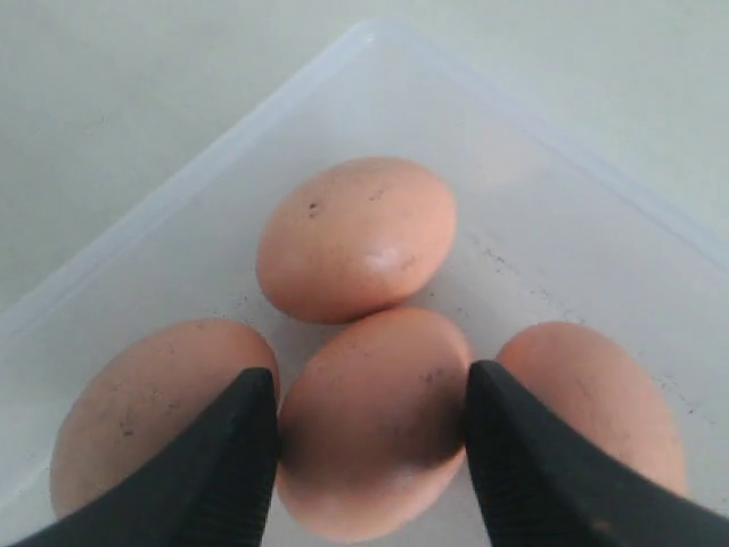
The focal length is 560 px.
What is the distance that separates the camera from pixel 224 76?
0.677 ft

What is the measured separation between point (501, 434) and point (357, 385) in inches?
1.27

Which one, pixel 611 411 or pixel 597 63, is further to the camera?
pixel 597 63

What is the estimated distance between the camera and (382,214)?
13.5cm

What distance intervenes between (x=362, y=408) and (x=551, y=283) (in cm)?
8.7

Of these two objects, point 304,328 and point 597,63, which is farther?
point 597,63

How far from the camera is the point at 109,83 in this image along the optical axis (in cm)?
20.5

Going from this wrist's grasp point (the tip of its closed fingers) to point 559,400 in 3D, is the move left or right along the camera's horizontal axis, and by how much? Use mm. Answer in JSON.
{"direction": "right", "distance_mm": 39}

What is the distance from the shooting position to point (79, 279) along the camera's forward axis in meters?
0.176

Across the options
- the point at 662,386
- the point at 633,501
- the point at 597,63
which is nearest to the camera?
the point at 633,501

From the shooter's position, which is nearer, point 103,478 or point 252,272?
point 103,478

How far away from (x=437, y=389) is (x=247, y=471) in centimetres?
4.2

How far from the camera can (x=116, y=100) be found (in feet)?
0.664

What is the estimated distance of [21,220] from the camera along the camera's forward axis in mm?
184

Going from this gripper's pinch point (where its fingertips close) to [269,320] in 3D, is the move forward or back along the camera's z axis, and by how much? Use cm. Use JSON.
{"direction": "forward", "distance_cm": 4.9}

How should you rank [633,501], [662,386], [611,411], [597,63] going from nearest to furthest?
[633,501]
[611,411]
[662,386]
[597,63]

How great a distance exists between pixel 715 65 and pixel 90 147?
0.226 metres

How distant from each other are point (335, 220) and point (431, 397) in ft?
0.151

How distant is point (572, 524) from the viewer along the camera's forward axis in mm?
66

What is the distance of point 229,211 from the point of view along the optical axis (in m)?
0.184

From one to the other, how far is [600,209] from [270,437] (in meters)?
0.130

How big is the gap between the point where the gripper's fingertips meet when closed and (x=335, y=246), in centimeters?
3.7

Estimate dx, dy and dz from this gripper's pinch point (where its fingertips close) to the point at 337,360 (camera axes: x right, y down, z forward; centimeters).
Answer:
(-0.7, -1.0, 0.2)

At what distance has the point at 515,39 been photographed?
0.213m

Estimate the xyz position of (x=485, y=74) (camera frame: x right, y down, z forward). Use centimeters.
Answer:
(4.5, -6.5, 20.7)

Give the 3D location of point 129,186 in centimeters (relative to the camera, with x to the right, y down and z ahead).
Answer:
(-7.8, -2.2, 18.9)

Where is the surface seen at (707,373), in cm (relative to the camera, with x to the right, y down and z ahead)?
(9.9, 3.5, 16.2)
